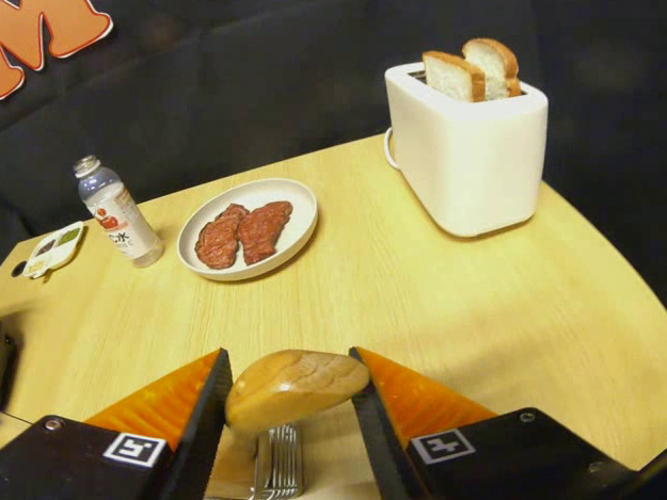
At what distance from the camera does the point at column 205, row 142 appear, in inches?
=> Looks like 23.9 in.
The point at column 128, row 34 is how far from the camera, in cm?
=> About 40.8 cm.
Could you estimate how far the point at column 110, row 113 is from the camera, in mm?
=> Looks like 520 mm.
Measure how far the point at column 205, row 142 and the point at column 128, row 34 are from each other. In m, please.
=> Somewhere around 0.294 m.
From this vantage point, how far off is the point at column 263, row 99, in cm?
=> I'd say 55.9 cm.
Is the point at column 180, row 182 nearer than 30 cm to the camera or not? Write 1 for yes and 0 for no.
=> 0
